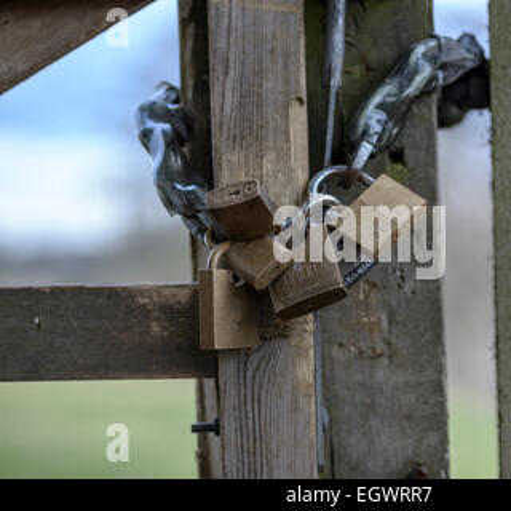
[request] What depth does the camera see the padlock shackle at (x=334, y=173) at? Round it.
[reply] About 31 inches.
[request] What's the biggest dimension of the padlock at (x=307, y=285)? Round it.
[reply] About 3 inches.
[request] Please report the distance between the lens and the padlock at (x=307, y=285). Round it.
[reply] About 28 inches.
